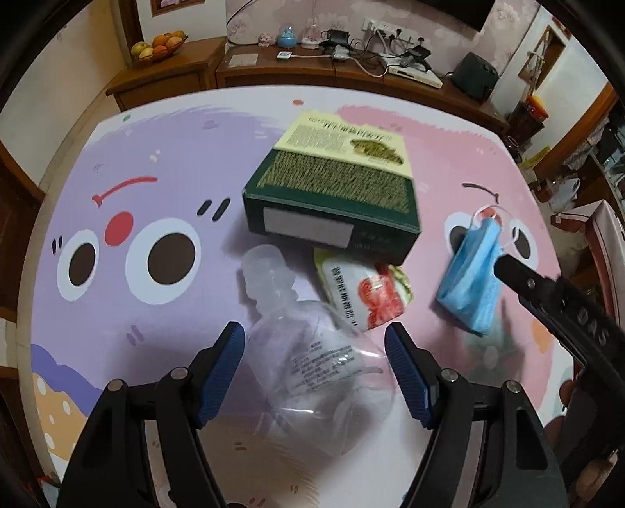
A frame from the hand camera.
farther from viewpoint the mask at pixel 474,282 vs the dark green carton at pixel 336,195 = mask
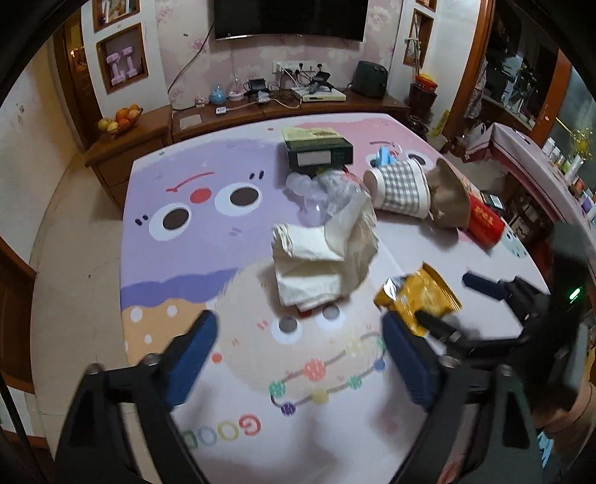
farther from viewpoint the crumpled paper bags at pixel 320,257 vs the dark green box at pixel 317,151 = dark green box
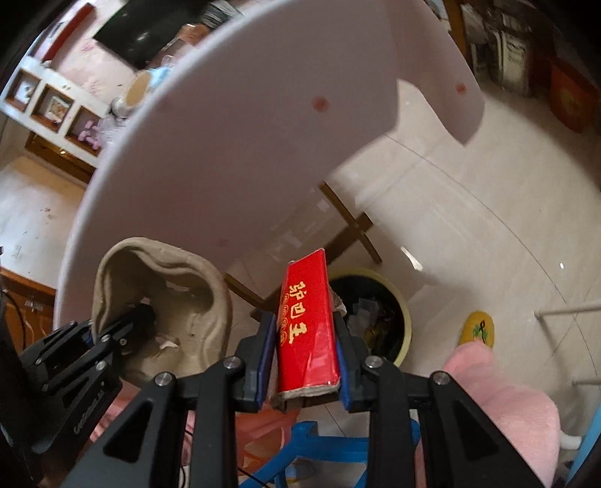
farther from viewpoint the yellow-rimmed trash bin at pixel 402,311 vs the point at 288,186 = yellow-rimmed trash bin at pixel 402,311
